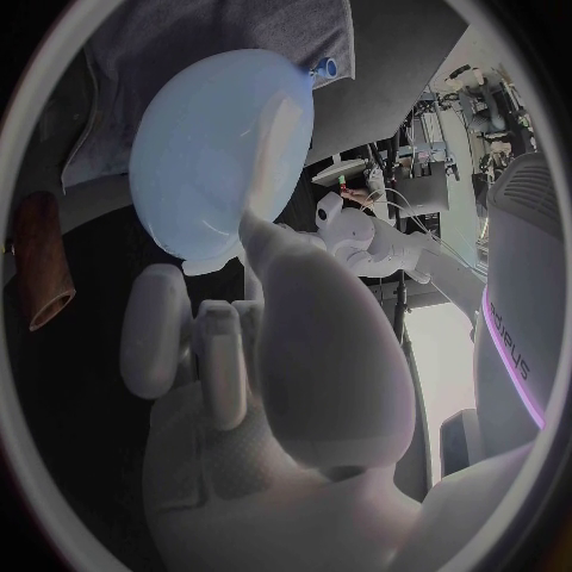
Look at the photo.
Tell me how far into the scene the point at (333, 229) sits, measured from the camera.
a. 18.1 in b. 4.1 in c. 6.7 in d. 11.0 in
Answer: d
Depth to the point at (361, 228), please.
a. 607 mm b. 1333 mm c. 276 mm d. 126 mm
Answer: c
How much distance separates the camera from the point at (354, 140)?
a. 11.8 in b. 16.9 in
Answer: b
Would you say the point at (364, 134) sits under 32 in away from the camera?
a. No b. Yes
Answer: b
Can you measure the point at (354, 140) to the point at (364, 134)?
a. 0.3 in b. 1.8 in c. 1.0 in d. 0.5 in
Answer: b
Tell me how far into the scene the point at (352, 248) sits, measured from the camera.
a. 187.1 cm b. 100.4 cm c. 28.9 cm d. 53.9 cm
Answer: c
